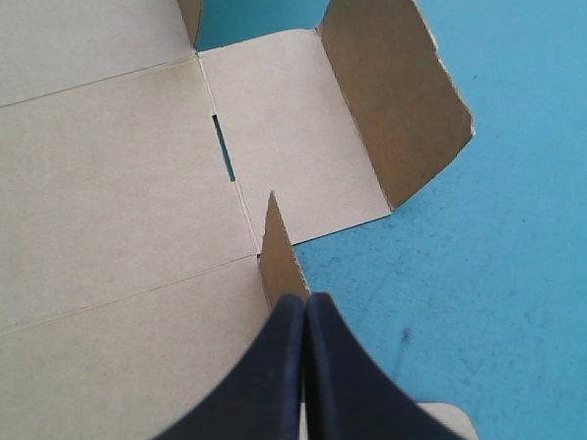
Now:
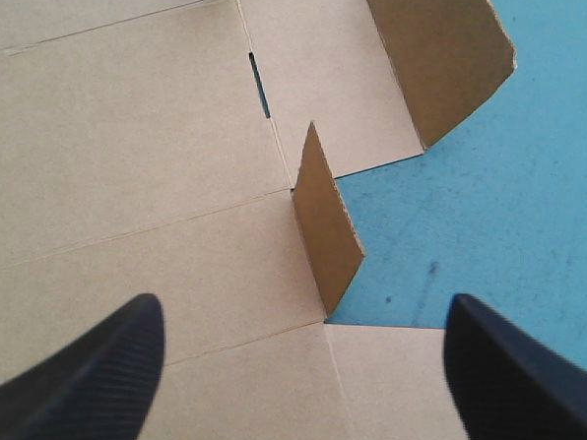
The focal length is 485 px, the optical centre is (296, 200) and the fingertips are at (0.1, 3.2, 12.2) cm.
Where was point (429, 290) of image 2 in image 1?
[403, 359]
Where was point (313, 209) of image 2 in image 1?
[276, 278]
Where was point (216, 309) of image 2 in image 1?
[178, 389]
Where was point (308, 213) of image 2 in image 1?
[272, 282]
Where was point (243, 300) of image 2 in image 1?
[207, 379]
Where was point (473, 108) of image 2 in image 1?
[436, 171]
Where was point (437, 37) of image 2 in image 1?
[398, 101]
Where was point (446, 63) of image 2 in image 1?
[408, 126]
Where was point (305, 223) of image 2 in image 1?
[271, 292]
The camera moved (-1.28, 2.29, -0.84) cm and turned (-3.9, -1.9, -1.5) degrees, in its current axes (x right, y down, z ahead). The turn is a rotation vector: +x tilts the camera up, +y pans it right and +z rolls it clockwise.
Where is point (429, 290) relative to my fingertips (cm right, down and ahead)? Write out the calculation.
Match in image 1: (403, 359)
Lens distortion: small
With the camera's turn undone = (403, 359) rotated by (3.9, 1.9, 1.5) degrees = (414, 327)
Shift in y = 327 - 290 = 37 px
Pixels from centre = 327 - 200 = 127 px
Depth = (focal length * move down - pixels from centre * move ahead) / shift = (485 * 2.29 - 127 * (-0.84)) / 37 = (1110.65 - (-106.68)) / 37 = 1217.33 / 37 = 32.9 cm
Right of the camera = (x - centre x) * depth / focal length = (429 - 296) * 32.9 / 485 = 9.0 cm
Down from the camera = (y - centre y) * depth / focal length = (290 - 200) * 32.9 / 485 = 6.1 cm
Offset = (right, down, depth) - fingertips = (9.0, 6.1, 32.9) - (0.1, 3.2, 12.2) = (8.9, 2.9, 20.7) cm
Between the fingers? no
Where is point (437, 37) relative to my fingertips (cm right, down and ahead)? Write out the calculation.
Match in image 1: (398, 101)
Lens distortion: small
With the camera's turn undone = (398, 101) rotated by (3.9, 1.9, 1.5) degrees = (420, 68)
Shift in y = 68 - 37 = 31 px
Pixels from centre = 68 - 200 = -132 px
Depth = (focal length * move down - pixels from centre * move ahead) / shift = (485 * 2.29 - (-132) * (-0.84)) / 31 = (1110.65 - 110.88) / 31 = 999.77 / 31 = 32.3 cm
Right of the camera = (x - centre x) * depth / focal length = (437 - 296) * 32.3 / 485 = 9.4 cm
Down from the camera = (y - centre y) * depth / focal length = (37 - 200) * 32.3 / 485 = -10.9 cm
Offset = (right, down, depth) - fingertips = (9.4, -10.9, 32.3) - (0.1, 3.2, 12.2) = (9.3, -14.1, 20.1) cm
Between the fingers? no
